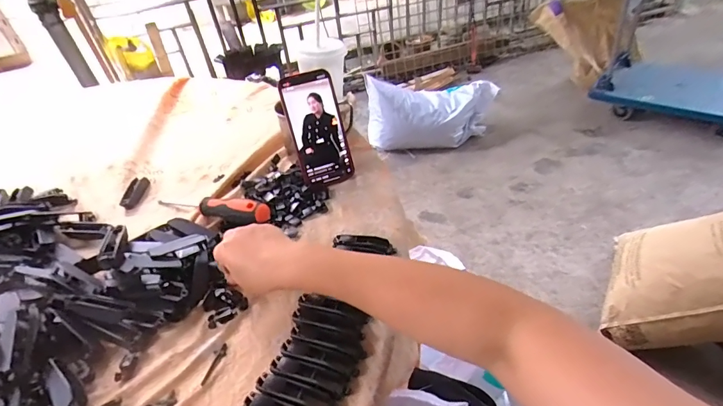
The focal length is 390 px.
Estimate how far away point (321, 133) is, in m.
0.554
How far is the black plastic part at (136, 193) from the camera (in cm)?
59.5
